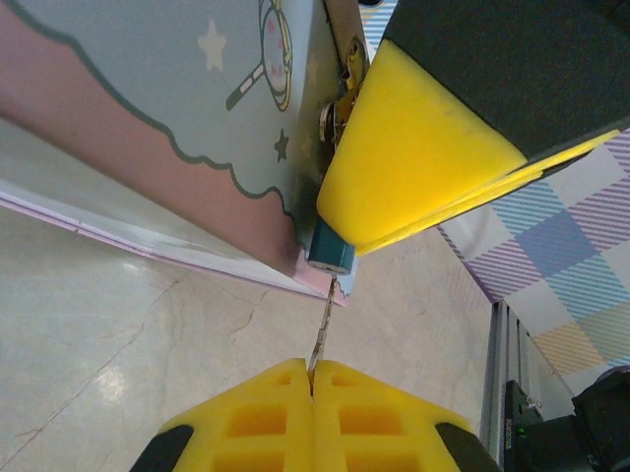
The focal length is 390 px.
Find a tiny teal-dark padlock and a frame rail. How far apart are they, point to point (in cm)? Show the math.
Tiny teal-dark padlock: pixel (330, 258), depth ≈ 9.0 cm
Frame rail: pixel (497, 393), depth ≈ 45.5 cm
Offset in the image plane ≈ 28.4 cm
Depth offset = 45.5 - 9.0 = 36.5 cm
Total distance = √(offset in the image plane² + depth offset²) = √(28.4² + 36.5²) = 46.2 cm
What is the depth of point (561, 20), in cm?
6.4
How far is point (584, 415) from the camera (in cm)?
37.3
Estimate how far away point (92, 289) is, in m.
0.188
